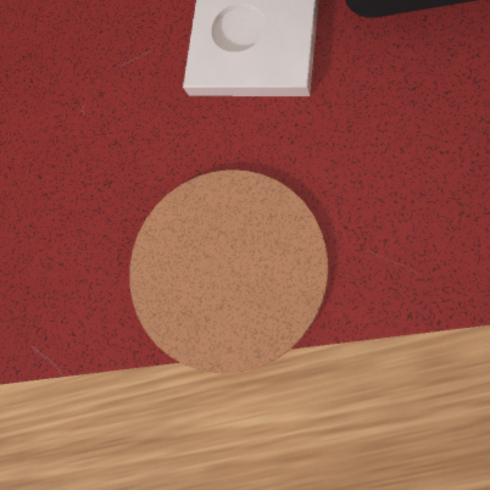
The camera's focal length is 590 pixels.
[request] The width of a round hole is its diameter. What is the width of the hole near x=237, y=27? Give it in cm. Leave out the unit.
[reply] 2.8
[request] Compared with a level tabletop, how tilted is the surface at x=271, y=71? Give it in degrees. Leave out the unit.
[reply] 0
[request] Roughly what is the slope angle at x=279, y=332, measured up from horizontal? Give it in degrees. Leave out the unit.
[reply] 0
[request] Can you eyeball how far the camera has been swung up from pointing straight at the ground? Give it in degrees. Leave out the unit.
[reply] 18
